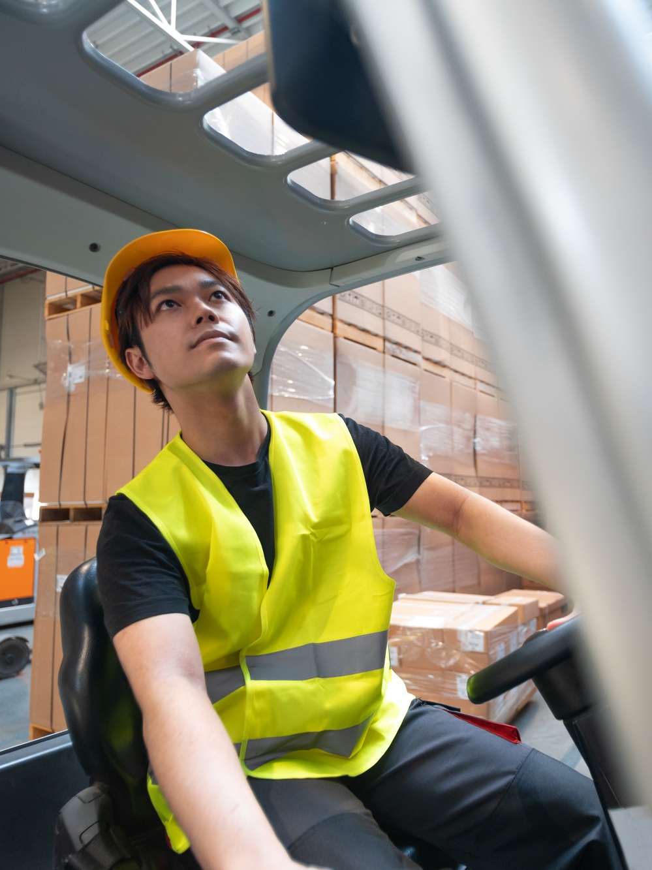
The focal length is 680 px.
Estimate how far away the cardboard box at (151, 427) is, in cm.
303.5
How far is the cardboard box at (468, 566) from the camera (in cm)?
475.8
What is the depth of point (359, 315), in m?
3.762
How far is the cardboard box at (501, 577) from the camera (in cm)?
524.6
